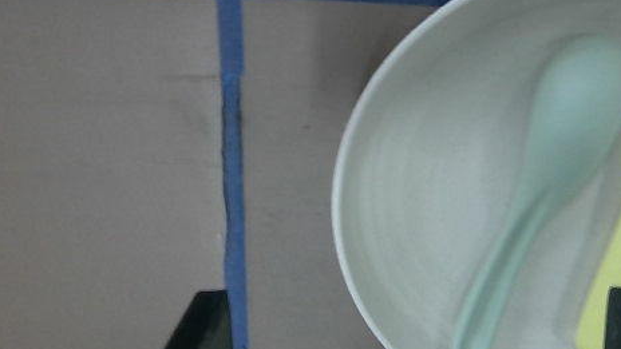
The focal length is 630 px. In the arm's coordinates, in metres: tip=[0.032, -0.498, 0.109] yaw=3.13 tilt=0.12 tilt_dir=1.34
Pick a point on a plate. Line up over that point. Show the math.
Plate: at (434, 135)
Going straight down, the gripper lands at: (412, 159)
Error right in the picture ≈ 0.009 m
Error up in the picture ≈ 0.010 m
Picture right, in the arm's axes = (cos(yaw), sin(yaw)) = (cos(3.13), sin(3.13)) = (-1.000, 0.012)
Picture up, in the arm's axes = (-sin(yaw), cos(yaw)) = (-0.012, -1.000)
Move = error right × picture right + error up × picture up = 0.009 × (-1.000, 0.012) + 0.010 × (-0.012, -1.000) = (-0.009, -0.010) m
New position = tip + move = (0.032, -0.498) + (-0.009, -0.010) = (0.023, -0.508) m
Distance to move = √((-0.009)² + (-0.010)²) = 0.013 m
Lined up before the move (within 0.02 m)? 0.013 < 0.02, so yes
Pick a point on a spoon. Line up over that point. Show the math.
Spoon: at (585, 87)
Going straight down, the gripper lands at: (412, 159)
Error right in the picture ≈ 0.069 m
Error up in the picture ≈ 0.031 m
Picture right, in the arm's axes = (cos(yaw), sin(yaw)) = (cos(3.13), sin(3.13)) = (-1.000, 0.012)
Picture up, in the arm's axes = (-sin(yaw), cos(yaw)) = (-0.012, -1.000)
Move = error right × picture right + error up × picture up = 0.069 × (-1.000, 0.012) + 0.031 × (-0.012, -1.000) = (-0.069, -0.030) m
New position = tip + move = (0.032, -0.498) + (-0.069, -0.030) = (-0.037, -0.528) m
Distance to move = √((-0.069)² + (-0.030)²) = 0.075 m
Lined up before the move (within 0.02 m)? 0.075 ≥ 0.02, so no
